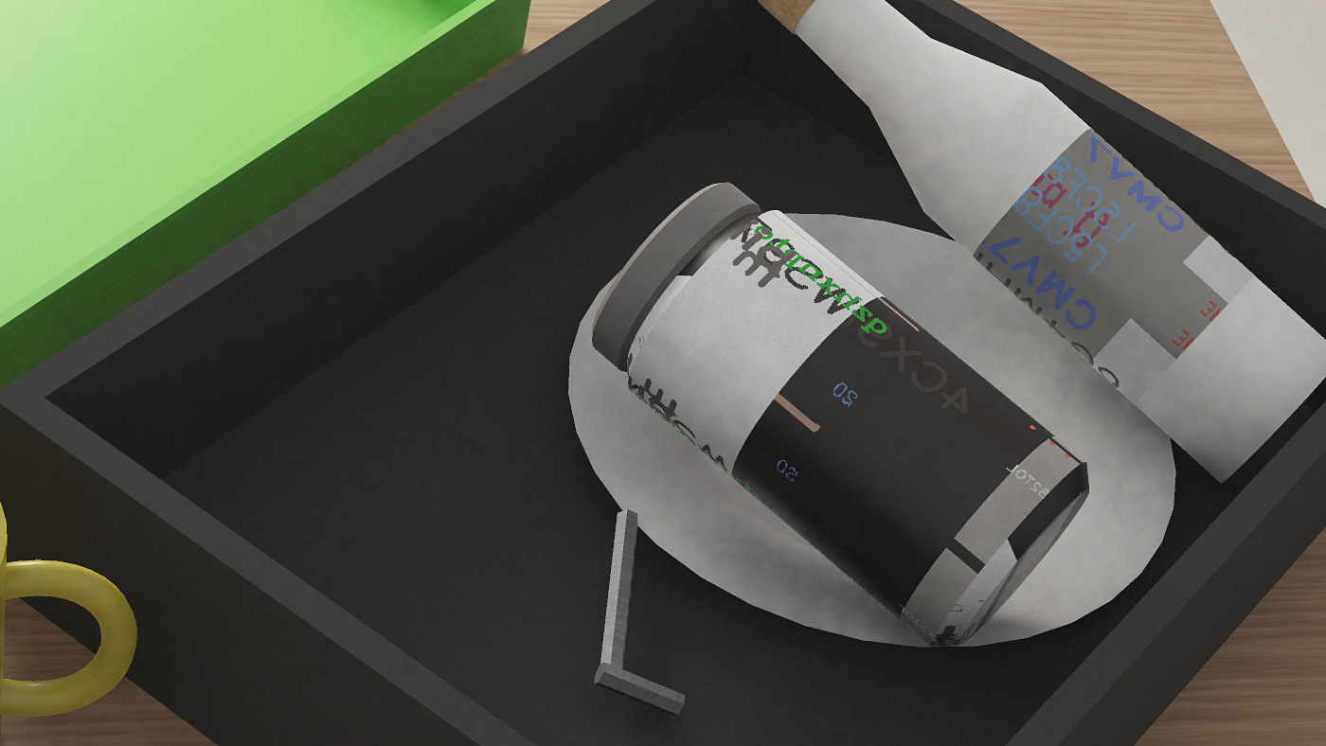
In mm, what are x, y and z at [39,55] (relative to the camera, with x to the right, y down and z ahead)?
(-230, -117, 1084)

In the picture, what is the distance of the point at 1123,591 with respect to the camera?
3.202 feet

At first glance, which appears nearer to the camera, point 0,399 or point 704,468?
point 0,399

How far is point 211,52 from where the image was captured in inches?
43.44

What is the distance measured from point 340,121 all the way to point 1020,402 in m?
0.261

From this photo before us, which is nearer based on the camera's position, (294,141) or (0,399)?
(0,399)

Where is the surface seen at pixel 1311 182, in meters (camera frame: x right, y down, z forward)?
(0.521, -0.153, 2.364)

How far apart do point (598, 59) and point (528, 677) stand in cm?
24.6

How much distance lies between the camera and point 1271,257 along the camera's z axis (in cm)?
104.1

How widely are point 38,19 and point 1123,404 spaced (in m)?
0.426

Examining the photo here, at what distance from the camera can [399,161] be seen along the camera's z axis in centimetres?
96.1

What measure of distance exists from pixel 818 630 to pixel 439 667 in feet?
0.409

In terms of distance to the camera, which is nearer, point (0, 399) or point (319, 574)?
point (0, 399)

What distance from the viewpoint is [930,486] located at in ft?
2.875

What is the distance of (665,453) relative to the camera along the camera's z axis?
0.971m

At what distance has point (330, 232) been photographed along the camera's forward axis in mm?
944

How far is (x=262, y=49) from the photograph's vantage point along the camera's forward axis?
1110mm
